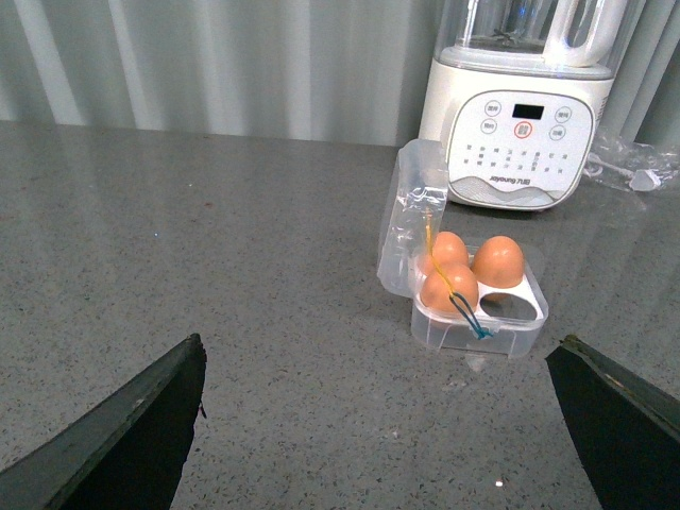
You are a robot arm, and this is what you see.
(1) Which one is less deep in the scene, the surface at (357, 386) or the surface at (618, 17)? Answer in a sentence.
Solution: Of the surface at (618, 17) and the surface at (357, 386), the one nearer the lens is the surface at (357, 386).
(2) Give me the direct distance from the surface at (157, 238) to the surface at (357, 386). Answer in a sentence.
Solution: The 3D distance between the surface at (157, 238) and the surface at (357, 386) comes to 11.1 in.
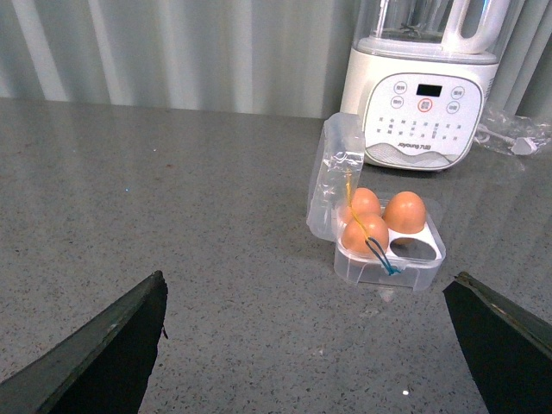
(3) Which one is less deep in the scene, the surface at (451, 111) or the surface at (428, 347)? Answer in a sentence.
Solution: Of the surface at (428, 347) and the surface at (451, 111), the one nearer the lens is the surface at (428, 347).
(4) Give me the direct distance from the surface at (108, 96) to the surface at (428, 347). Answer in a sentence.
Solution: The 3D distance between the surface at (108, 96) and the surface at (428, 347) comes to 31.9 in.
